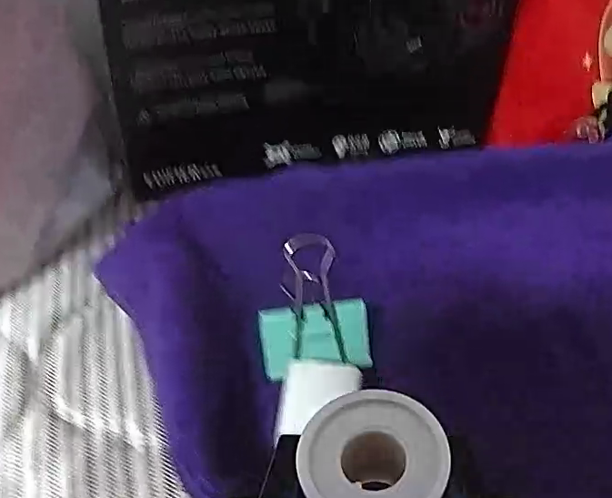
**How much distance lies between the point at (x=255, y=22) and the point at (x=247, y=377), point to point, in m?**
0.155 meters.

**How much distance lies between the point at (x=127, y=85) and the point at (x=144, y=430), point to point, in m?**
0.153 meters.

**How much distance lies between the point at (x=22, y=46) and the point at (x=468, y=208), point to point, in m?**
0.219 meters.

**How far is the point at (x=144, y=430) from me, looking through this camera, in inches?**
8.1 inches.

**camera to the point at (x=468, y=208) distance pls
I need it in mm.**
272 millimeters.

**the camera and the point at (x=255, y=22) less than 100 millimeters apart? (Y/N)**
N.

